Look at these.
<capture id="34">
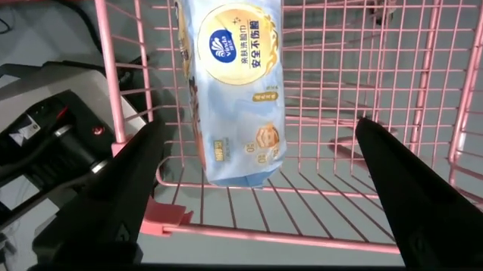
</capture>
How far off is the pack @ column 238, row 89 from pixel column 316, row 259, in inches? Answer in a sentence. Between pixel column 316, row 259 and the pack @ column 238, row 89, the distance is 43.1 inches.
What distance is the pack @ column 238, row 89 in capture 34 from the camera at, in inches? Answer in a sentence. The z-distance from the camera to the pack @ column 238, row 89 in capture 34 is 7.8 inches.
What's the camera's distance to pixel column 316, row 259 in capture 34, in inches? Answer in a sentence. Along the camera's viewing axis, pixel column 316, row 259 in capture 34 is 42.2 inches out.
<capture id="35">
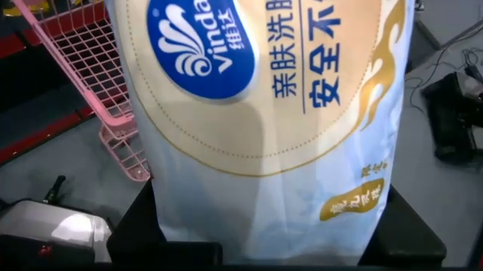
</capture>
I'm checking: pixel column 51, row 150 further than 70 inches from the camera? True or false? false
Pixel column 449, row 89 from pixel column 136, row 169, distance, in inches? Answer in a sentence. The Euclidean distance from pixel column 449, row 89 to pixel column 136, row 169 measures 73.8 inches.
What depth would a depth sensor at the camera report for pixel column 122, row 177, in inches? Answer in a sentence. In this image, the depth of pixel column 122, row 177 is roughly 41.6 inches.
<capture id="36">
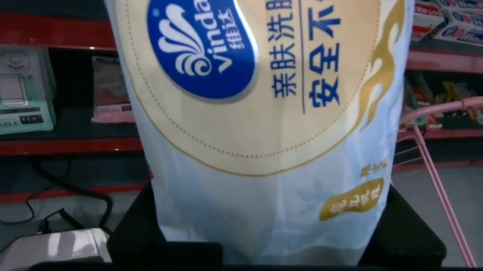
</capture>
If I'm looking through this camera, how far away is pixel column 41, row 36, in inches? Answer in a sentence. Measured from the camera, pixel column 41, row 36 is 12.4 inches away.
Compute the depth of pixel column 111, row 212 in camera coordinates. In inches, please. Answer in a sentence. Relative to the camera, pixel column 111, row 212 sits at a depth of 40.9 inches.
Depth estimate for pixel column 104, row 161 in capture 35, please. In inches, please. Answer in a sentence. The image puts pixel column 104, row 161 in capture 35 at a depth of 41.1 inches.
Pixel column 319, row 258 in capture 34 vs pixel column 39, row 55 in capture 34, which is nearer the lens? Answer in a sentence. Of the two, pixel column 319, row 258 in capture 34 and pixel column 39, row 55 in capture 34, the one nearest the camera is pixel column 39, row 55 in capture 34.
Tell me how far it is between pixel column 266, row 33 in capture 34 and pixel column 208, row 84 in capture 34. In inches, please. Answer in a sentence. The distance of pixel column 266, row 33 in capture 34 from pixel column 208, row 84 in capture 34 is about 2.3 inches.
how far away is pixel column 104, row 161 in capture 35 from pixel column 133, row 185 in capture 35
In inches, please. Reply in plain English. Straight-line distance, pixel column 133, row 185 in capture 35 to pixel column 104, row 161 in capture 35: 6.2 inches.
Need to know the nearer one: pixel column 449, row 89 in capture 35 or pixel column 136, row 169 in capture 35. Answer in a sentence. Of pixel column 449, row 89 in capture 35 and pixel column 136, row 169 in capture 35, the lower depth value goes to pixel column 136, row 169 in capture 35.
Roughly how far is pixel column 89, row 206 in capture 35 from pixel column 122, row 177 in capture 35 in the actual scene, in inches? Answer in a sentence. The actual distance between pixel column 89, row 206 in capture 35 and pixel column 122, row 177 in capture 35 is close to 6.4 inches.
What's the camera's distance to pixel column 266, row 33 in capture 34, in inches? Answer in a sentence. The distance from the camera to pixel column 266, row 33 in capture 34 is 7.5 inches.
